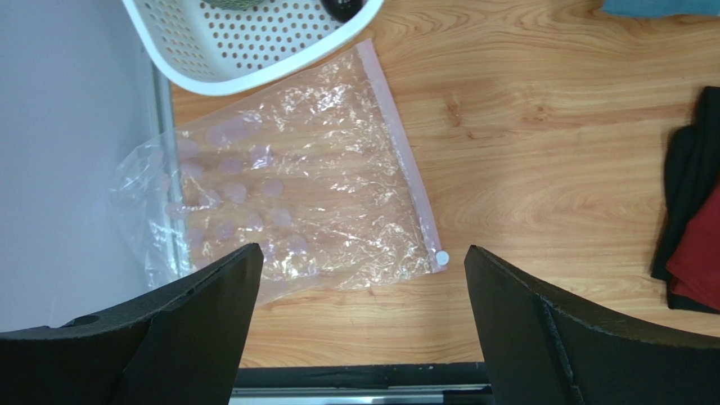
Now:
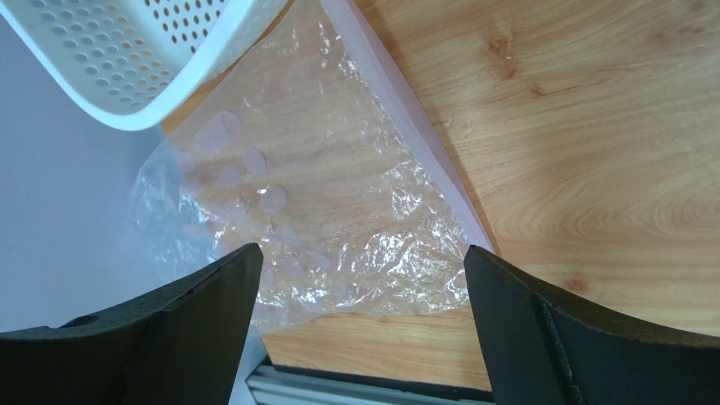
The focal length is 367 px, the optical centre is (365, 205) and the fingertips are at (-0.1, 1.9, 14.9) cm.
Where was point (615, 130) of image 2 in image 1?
[507, 163]
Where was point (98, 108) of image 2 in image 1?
[174, 70]
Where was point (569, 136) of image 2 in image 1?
[484, 164]
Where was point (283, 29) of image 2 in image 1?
[325, 68]
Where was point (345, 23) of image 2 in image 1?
[375, 74]
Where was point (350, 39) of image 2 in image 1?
[379, 81]
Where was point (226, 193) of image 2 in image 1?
[223, 180]
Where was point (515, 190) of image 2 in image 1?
[452, 195]
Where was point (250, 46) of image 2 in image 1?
[294, 72]
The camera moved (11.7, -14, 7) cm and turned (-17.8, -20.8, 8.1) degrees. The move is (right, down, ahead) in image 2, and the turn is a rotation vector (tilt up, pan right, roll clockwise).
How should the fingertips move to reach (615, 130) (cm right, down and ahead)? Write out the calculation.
Match in image 1: (507, 163)
Lens distortion: small
Without the rotation = (507, 163) rotated by (17.8, 20.8, -8.1) degrees = (706, -33)
Disparity in y = -33 - 130 = -163 px
Pixels from centre = -33 - 205 = -238 px
Depth = (focal length * move down - pixels from centre * move ahead) / disparity = (367 * (-14) - (-238) * 7) / (-163) = (-5138 - (-1666)) / (-163) = -3472 / (-163) = 21.3 cm
Right of the camera: about 14.7 cm
Down from the camera: about -4.5 cm
Offset = (right, down, depth) - fingertips = (14.7, -4.5, 21.3) - (-0.1, 1.9, 14.9) = (14.8, -6.4, 6.4) cm
Would closing now pinch that exact spot? no
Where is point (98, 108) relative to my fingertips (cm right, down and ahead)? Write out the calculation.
Match in image 1: (174, 70)
Lens distortion: small
Without the rotation = (174, 70) rotated by (17.8, 20.8, -8.1) degrees = (281, -30)
Disparity in x = 281 - 98 = 183 px
Pixels from centre = 281 - 365 = -84 px
Depth = (focal length * move right - pixels from centre * move ahead) / disparity = (367 * 11.7 - (-84) * 7) / 183 = (4293.9 - (-588)) / 183 = 4881.9 / 183 = 26.7 cm
Right of the camera: about -19.7 cm
Down from the camera: about -7.2 cm
Offset = (right, down, depth) - fingertips = (-19.7, -7.2, 26.7) - (-0.1, 1.9, 14.9) = (-19.6, -9.1, 11.8) cm
Would closing now pinch that exact spot? no
